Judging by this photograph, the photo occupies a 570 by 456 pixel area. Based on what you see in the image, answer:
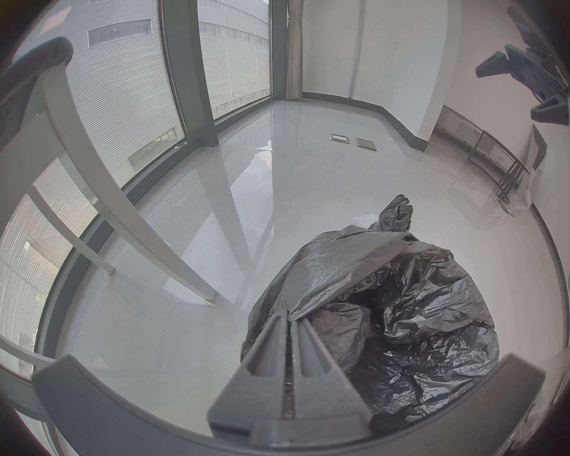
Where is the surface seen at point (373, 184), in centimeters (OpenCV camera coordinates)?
(35.5, -17.6, 58.7)

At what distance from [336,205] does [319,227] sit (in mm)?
112

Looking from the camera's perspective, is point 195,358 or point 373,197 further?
point 373,197

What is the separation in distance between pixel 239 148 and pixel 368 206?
2.144 ft

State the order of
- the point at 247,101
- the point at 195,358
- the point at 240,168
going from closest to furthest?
the point at 195,358, the point at 240,168, the point at 247,101

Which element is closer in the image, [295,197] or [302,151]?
[295,197]

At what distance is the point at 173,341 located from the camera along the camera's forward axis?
0.837ft

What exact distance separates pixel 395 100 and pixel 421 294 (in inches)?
80.00

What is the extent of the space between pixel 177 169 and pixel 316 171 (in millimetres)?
635

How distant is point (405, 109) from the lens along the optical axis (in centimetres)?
99.4

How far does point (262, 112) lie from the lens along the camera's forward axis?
3.933 ft

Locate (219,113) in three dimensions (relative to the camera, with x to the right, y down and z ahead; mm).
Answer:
(-463, -810, 943)

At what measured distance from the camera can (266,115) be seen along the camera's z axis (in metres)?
1.153

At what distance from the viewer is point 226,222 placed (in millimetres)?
456

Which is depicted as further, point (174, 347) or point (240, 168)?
point (240, 168)

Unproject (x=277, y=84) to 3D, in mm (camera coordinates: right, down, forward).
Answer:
(-86, -1689, 1497)

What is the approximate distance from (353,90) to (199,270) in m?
2.408

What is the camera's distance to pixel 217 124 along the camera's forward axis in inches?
34.00

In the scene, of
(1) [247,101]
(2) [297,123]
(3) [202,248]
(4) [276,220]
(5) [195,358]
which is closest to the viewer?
(5) [195,358]

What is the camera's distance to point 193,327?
0.281 meters

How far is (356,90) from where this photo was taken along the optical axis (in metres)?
1.520

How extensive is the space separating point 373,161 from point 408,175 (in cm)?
18.9

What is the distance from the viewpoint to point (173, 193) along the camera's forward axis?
54.2cm
